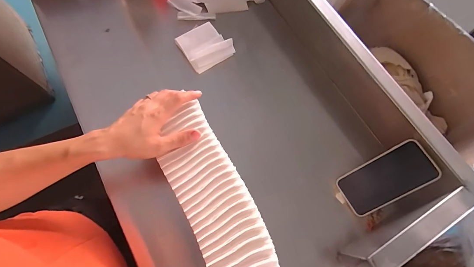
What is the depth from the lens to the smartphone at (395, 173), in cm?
47.5
